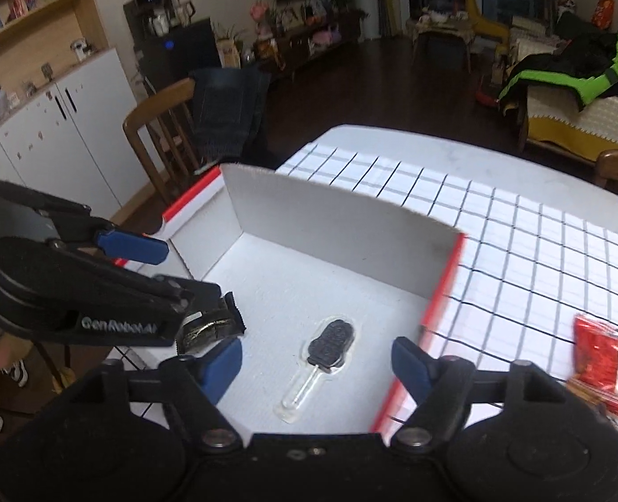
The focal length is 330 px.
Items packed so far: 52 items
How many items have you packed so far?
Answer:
52 items
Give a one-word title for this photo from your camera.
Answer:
Gripper
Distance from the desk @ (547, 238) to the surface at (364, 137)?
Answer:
35.4 centimeters.
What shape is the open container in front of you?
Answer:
It is a rectangular box with an open top.
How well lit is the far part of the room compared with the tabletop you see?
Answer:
Dimmer than the tabletop
